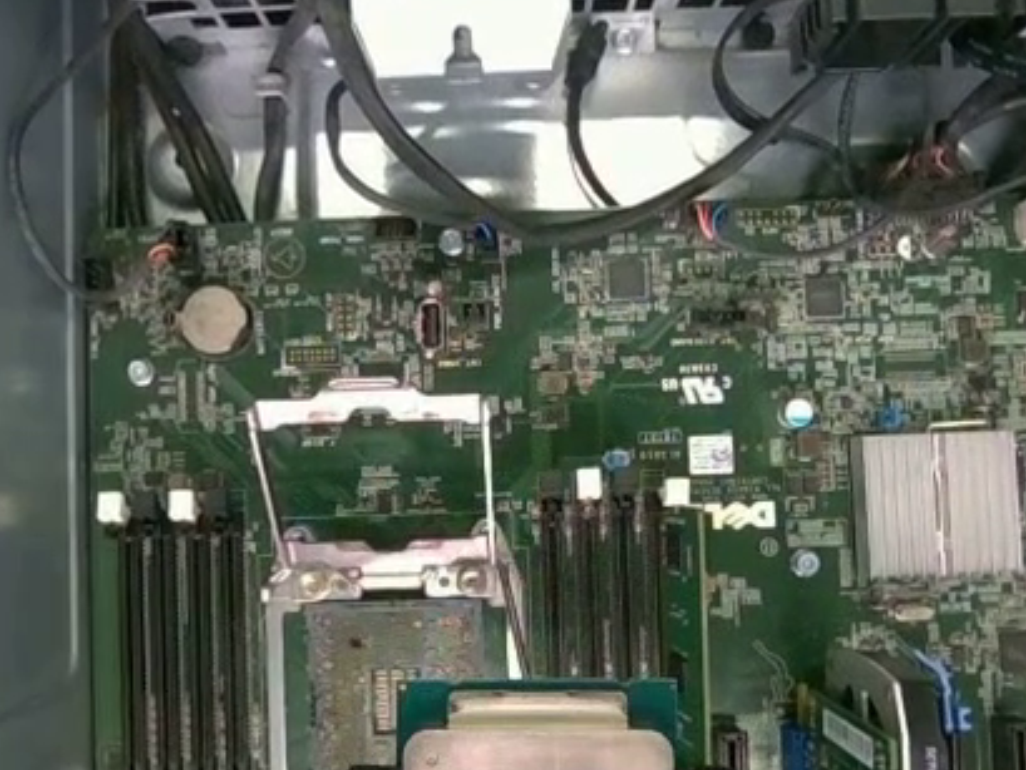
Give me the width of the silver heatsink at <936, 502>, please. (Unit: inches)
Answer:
Approximately 1.9 inches.
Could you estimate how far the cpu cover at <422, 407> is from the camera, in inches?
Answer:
Approximately 9.7 inches.
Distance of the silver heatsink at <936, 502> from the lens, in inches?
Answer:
Approximately 11.1 inches.
